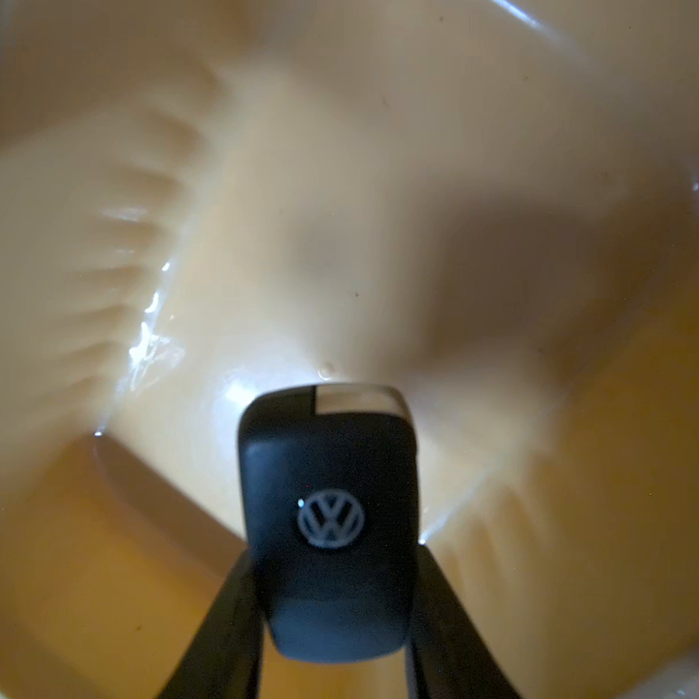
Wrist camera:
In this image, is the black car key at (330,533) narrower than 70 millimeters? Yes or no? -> Yes
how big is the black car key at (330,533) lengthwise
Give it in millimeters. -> Around 51 millimeters, longest side.
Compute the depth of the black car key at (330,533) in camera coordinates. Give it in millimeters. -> About 70 millimeters.
